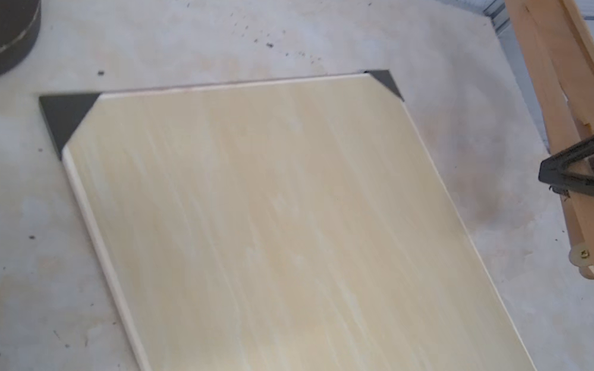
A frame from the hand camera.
### The spot at <582, 218> or the spot at <120, 195>, which one's closer?
A: the spot at <582, 218>
B: the spot at <120, 195>
B

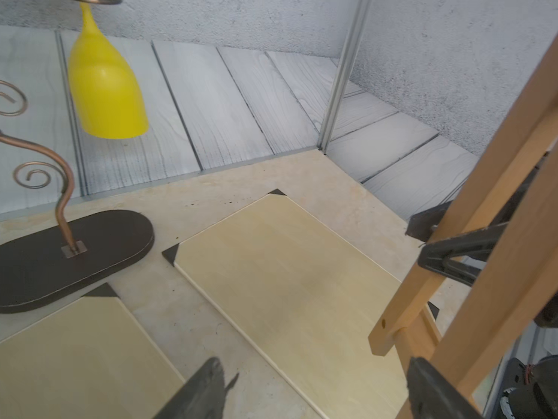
### The spot at <369, 73> or the spot at <204, 374>, which one's closer?
A: the spot at <204, 374>
B: the spot at <369, 73>
A

